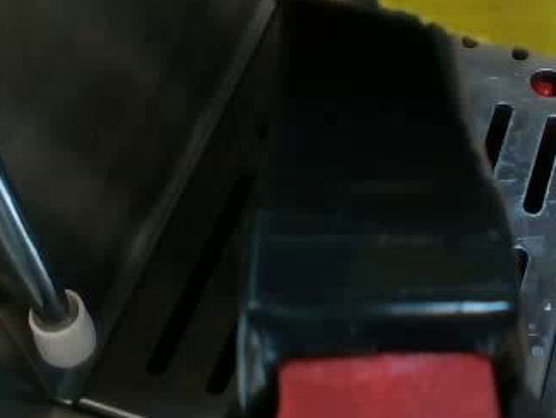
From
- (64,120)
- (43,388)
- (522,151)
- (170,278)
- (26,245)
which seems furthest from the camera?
(522,151)

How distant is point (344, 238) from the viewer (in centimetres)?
9.4

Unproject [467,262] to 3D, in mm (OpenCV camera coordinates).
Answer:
(17, 5, 93)

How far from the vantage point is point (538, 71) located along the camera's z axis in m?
0.319

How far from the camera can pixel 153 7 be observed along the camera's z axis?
0.256 m

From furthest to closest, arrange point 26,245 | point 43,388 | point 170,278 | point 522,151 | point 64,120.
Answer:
point 522,151
point 170,278
point 43,388
point 64,120
point 26,245

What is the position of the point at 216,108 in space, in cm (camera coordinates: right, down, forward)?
(-1.8, -3.0, 31.2)

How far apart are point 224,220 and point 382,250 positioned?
197 millimetres

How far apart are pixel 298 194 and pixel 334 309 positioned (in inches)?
0.52

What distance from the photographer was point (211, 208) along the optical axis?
0.292 m

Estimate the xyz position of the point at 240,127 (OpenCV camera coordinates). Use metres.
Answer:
(-0.011, -0.024, 0.309)

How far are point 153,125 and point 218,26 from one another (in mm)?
45

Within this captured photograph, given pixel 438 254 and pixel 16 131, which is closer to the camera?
pixel 438 254

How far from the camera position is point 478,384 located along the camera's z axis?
89mm

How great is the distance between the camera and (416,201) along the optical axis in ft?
0.326

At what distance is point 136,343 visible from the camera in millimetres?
267

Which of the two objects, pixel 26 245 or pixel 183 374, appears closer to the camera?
pixel 26 245

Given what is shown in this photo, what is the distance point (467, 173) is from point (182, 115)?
19.8 centimetres

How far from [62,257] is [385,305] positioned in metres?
0.159

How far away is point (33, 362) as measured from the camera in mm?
242

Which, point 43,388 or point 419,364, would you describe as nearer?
point 419,364

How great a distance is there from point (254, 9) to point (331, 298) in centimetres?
25.2

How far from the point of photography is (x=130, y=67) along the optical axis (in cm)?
25.1
